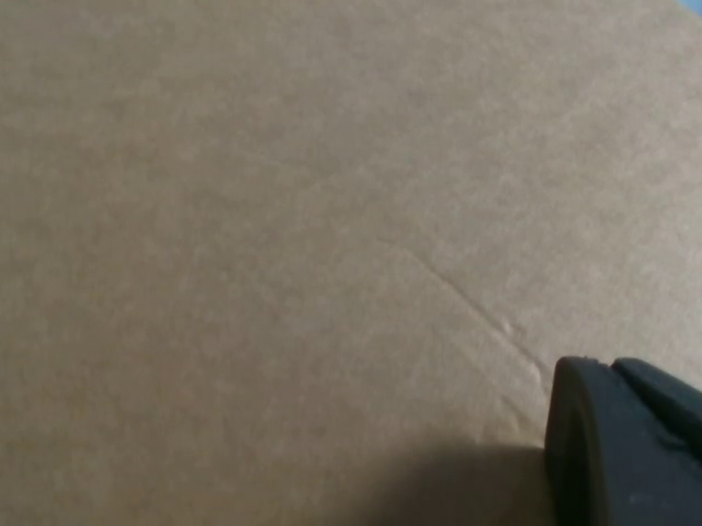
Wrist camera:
how far is it pixel (271, 454) to pixel (278, 423)
In centimeters, please.
=> The distance separating pixel (271, 454) and pixel (278, 423) is roughly 0.5cm.
Estimate how far pixel (224, 365) lies from pixel (250, 354) in the physical scene. In centimeters, please.
=> The distance separating pixel (250, 354) and pixel (224, 365) is roughly 0.5cm.
What's the distance from my viewpoint to pixel (459, 486) (centimeters)?
=> From the viewpoint of this photo, pixel (459, 486) is 10.8cm away.
